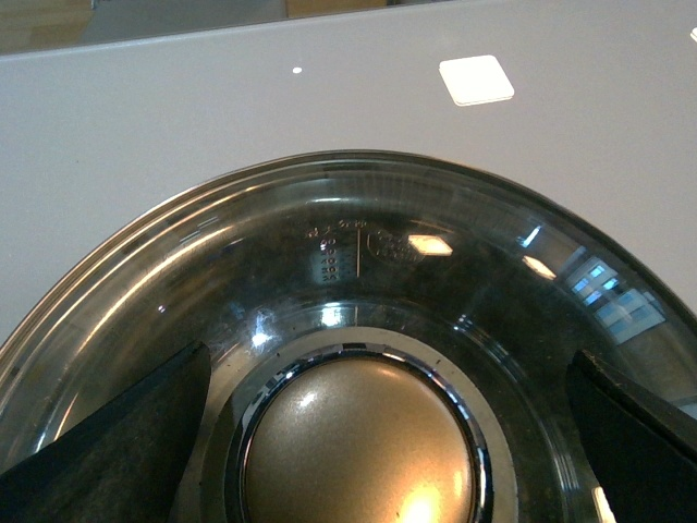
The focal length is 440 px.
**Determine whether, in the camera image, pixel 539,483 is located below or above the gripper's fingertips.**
below

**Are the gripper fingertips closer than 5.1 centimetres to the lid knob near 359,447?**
yep

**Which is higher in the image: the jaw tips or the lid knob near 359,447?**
the jaw tips

